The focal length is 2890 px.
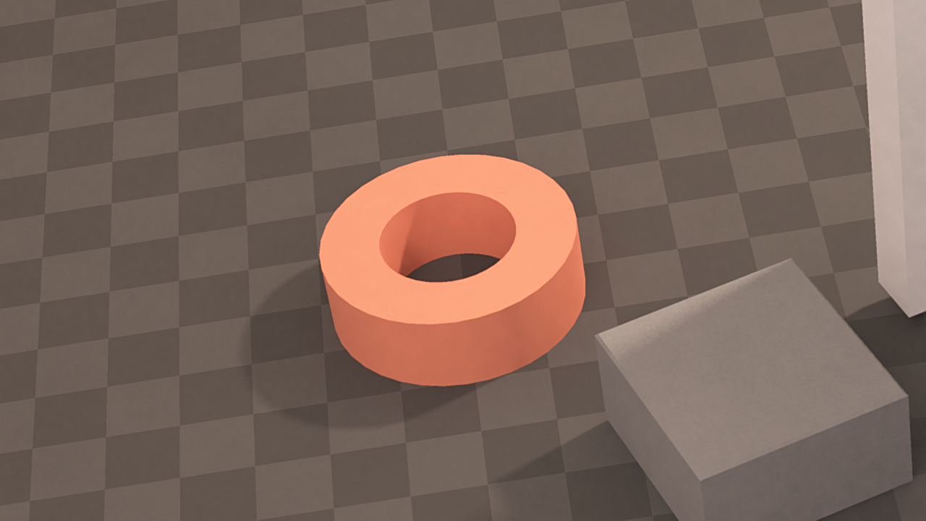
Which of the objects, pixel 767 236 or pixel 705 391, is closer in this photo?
pixel 705 391

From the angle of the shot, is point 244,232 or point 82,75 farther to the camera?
point 82,75

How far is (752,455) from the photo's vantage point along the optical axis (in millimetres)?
589

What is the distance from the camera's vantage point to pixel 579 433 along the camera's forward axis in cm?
63.8

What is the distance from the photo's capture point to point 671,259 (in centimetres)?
67.8

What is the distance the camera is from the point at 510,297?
0.647 m

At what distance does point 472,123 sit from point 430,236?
0.053 m

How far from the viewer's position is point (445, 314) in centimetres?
64.6

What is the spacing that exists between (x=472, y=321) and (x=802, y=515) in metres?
0.088

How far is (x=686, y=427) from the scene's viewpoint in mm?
598

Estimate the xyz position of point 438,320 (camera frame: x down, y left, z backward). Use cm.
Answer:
(1.3, 0.6, -64.4)

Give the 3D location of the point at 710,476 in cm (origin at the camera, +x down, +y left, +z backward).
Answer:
(4.4, -5.0, -58.7)

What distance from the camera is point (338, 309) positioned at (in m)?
0.661

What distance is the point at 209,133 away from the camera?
2.428ft

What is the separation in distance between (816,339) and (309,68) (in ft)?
0.641

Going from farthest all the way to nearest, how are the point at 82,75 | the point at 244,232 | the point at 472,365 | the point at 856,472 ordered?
1. the point at 82,75
2. the point at 244,232
3. the point at 472,365
4. the point at 856,472

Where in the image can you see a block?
(755,403)

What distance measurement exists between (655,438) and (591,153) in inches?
4.86
